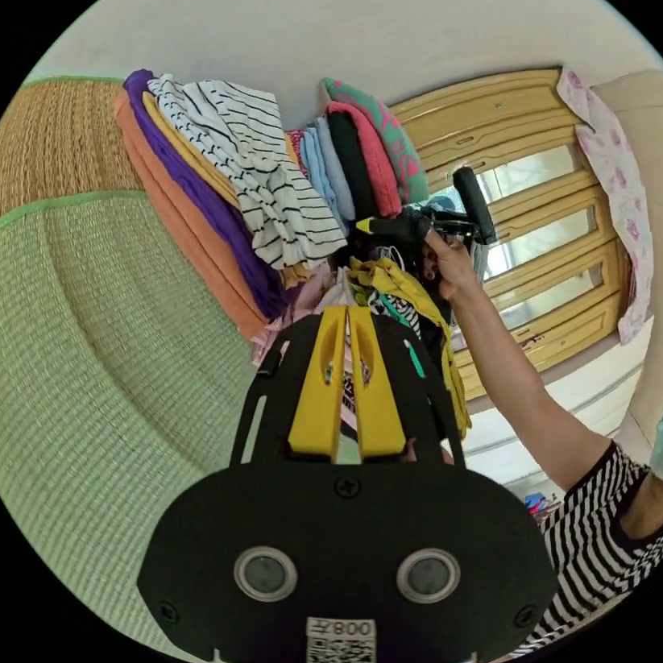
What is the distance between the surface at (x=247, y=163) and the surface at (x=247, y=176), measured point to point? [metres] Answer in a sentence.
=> The actual distance between the surface at (x=247, y=163) and the surface at (x=247, y=176) is close to 0.018 m.
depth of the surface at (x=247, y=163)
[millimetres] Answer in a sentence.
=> Measured from the camera, the surface at (x=247, y=163) is 226 mm away.
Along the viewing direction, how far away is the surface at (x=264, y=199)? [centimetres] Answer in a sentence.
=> The distance from the camera to the surface at (x=264, y=199) is 24.1 cm.
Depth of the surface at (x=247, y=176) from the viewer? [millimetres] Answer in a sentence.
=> The distance from the camera to the surface at (x=247, y=176) is 233 mm.
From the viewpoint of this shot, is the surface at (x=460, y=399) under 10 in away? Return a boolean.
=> false
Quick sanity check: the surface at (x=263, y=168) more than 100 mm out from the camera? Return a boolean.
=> true
